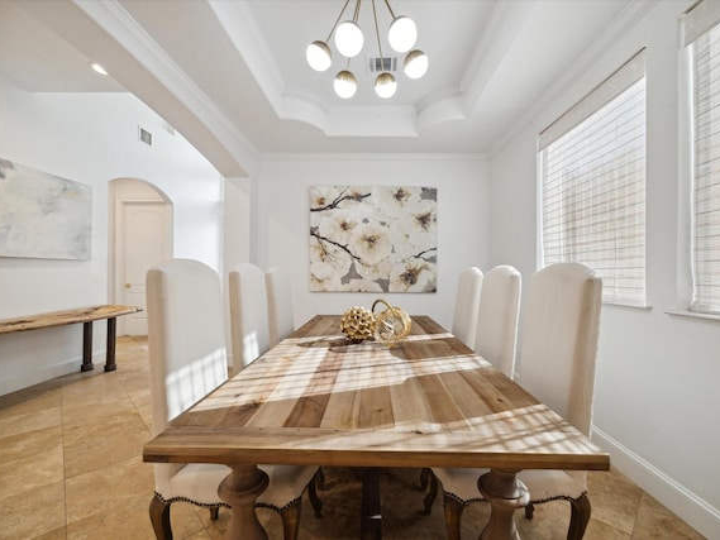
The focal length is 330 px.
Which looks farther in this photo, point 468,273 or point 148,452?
point 468,273

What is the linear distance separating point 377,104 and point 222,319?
288 cm

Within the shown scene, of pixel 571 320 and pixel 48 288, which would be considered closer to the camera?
pixel 571 320

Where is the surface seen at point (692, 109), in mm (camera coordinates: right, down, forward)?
(1545, -745, 1487)

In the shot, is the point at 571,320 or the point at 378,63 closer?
the point at 571,320

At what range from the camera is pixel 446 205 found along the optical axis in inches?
158

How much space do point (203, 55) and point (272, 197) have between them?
1.95m

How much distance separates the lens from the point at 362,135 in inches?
139

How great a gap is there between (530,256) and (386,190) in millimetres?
1806

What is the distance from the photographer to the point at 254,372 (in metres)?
1.20

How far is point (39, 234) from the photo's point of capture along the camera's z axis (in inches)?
131

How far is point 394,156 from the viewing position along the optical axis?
159 inches

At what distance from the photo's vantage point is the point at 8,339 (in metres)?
3.08

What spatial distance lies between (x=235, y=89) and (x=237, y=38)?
56 cm

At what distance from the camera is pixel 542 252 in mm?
2876

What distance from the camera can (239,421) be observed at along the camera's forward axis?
81cm

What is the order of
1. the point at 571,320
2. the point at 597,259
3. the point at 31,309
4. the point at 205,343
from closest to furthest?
1. the point at 571,320
2. the point at 205,343
3. the point at 597,259
4. the point at 31,309

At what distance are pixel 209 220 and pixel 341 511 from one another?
20.4ft

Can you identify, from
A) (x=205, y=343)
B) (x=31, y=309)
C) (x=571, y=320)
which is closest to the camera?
(x=571, y=320)

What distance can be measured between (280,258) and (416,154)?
6.88 feet

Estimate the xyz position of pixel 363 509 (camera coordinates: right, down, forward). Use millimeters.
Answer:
(15, 793, 1100)

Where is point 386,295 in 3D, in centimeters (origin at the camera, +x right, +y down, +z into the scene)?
(33, 31, 401)

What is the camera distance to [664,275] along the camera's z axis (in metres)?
1.61
